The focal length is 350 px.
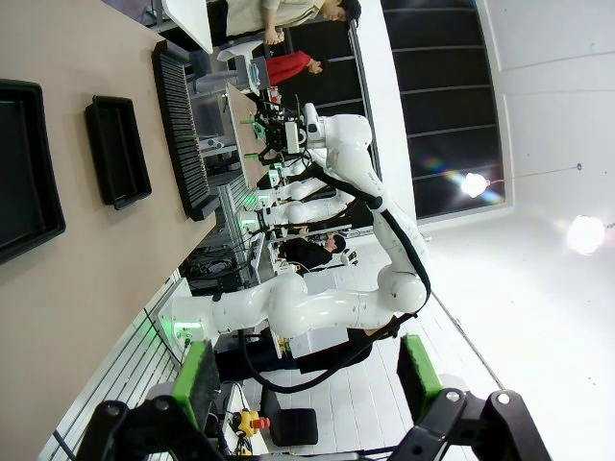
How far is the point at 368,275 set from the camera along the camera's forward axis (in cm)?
453.1

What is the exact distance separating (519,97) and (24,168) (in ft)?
18.57

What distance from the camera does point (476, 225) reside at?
522.9cm

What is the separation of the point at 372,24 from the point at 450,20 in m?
1.31

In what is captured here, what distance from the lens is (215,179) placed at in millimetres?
2181

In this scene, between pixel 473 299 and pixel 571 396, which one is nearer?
pixel 571 396

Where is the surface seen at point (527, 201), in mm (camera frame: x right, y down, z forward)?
(3483, -541, 4753)

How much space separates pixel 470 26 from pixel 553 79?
178.5 cm

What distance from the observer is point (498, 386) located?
246.2 centimetres

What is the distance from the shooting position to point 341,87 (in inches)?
192.74

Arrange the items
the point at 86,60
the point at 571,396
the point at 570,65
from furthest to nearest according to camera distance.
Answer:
the point at 570,65, the point at 571,396, the point at 86,60

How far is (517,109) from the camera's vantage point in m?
4.40

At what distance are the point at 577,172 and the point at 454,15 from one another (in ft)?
10.07

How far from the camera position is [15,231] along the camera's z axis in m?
0.29

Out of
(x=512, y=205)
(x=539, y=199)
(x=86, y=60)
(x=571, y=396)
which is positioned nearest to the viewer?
(x=86, y=60)

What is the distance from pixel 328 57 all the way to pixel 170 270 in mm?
4892

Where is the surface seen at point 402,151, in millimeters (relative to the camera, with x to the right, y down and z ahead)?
(1456, -1303, 5152)

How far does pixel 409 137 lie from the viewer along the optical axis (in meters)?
5.09

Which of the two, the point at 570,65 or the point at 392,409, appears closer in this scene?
the point at 392,409

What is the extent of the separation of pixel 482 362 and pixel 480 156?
3.69 m

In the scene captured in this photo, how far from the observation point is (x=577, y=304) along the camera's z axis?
9.438ft

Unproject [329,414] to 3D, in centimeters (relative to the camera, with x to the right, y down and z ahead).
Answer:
(18.3, 157.6, 277.1)

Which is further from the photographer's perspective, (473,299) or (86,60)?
(473,299)
